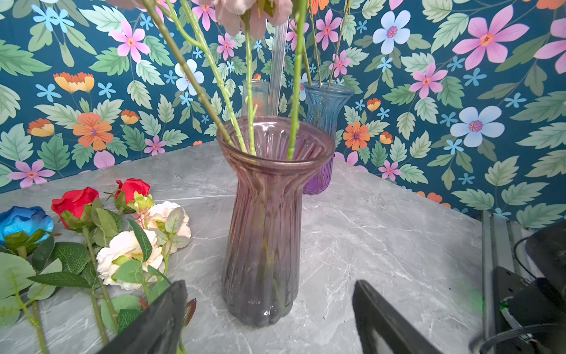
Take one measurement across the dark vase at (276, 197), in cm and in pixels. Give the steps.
True size ~ 21.4 cm
Edge pixels: (274, 116), (281, 317)
Apparent size = sqrt((281 - 274)**2 + (317 - 116)**2) = 201 px
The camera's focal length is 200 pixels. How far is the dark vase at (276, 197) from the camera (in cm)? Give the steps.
Distance from the camera = focal length * true size / apparent size = 200 * 21.4 / 201 = 21.3 cm
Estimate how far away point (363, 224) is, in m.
0.41
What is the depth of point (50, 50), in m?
0.38
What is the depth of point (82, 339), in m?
0.21
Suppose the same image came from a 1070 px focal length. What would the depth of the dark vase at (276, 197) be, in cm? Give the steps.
Distance from the camera = focal length * true size / apparent size = 1070 * 21.4 / 201 = 113.9 cm
